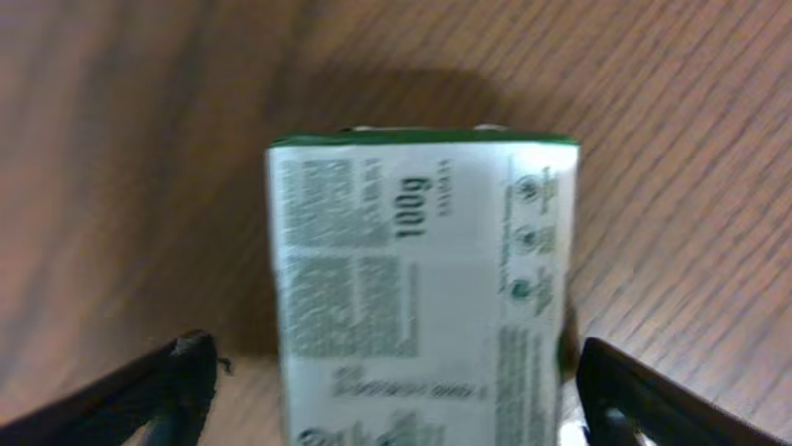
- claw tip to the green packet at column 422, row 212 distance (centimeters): 4.5
